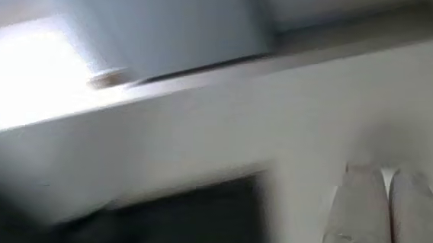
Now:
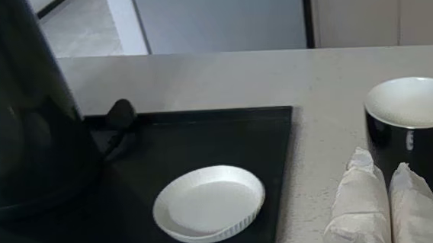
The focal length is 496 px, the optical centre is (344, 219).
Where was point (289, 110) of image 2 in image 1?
[259, 176]
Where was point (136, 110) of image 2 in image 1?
[119, 193]
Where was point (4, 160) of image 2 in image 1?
out of view
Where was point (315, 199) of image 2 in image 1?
out of view
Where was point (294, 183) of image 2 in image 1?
out of view
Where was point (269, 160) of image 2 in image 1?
[253, 241]
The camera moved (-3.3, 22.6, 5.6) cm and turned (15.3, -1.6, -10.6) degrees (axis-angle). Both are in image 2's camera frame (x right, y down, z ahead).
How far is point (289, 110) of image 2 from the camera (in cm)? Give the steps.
Same point in image 1: (259, 176)
Lens distortion: small
With the camera's turn undone = (259, 176) rotated by (-15.3, 1.6, 10.6) degrees = (270, 295)
Parallax in y = 295 - 110 = 185 px
Pixels from centre = 295 - 219 = 76 px
Depth = (focal length · move down - pixels from centre · move ahead) / parallax = (496 · 22.6 - 76 · 5.6) / 185 = (11209.6 - 425.6) / 185 = 10784 / 185 = 58.3 cm
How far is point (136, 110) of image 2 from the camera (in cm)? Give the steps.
Same point in image 1: (119, 193)
Lens distortion: small
With the camera's turn undone = (119, 193) rotated by (-15.3, 1.6, 10.6) degrees = (129, 286)
Parallax in y = 286 - 110 = 176 px
Pixels from centre = 286 - 219 = 67 px
Depth = (focal length · move down - pixels from centre · move ahead) / parallax = (496 · 22.6 - 67 · 5.6) / 176 = (11209.6 - 375.2) / 176 = 10834.4 / 176 = 61.6 cm
